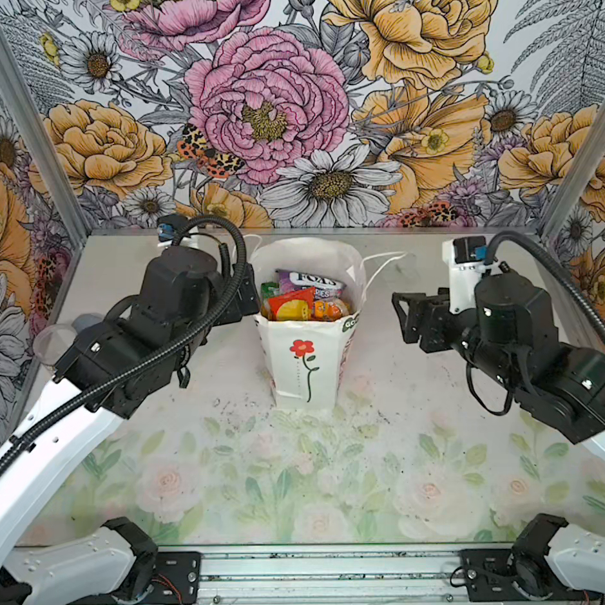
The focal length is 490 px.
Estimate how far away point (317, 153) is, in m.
1.09
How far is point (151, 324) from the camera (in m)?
0.48
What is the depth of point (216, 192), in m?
1.17
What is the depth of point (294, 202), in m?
1.20
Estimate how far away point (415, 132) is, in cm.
106.3
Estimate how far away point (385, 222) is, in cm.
126.6
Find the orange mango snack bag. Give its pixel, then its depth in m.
(323, 310), 0.826 m
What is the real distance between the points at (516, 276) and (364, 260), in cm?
32.5
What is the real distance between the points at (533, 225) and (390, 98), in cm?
55.8
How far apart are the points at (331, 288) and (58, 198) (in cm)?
69.7
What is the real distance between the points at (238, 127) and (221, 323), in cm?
57.5
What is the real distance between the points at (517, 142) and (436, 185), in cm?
19.4
